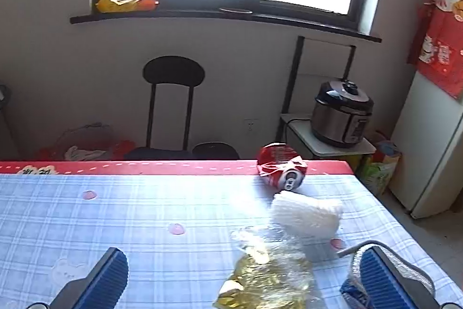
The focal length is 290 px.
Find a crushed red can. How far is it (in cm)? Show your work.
Pixel: (282, 168)
Edge pixels: (258, 154), (303, 178)
Apparent size = √((303 − 258)² + (178 − 154)²) = 51 px
Actual size ≈ 10.3 cm
Distance from the camera = focal length × actual size ÷ apparent size = 290 × 10.3 ÷ 51 = 58.6 cm
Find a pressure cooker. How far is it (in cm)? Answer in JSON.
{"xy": [343, 109], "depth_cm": 120.7}
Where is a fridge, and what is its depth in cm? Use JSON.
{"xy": [442, 134], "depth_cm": 136.3}
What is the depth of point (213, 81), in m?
1.329
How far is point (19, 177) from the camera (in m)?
0.475
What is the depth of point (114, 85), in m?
1.166
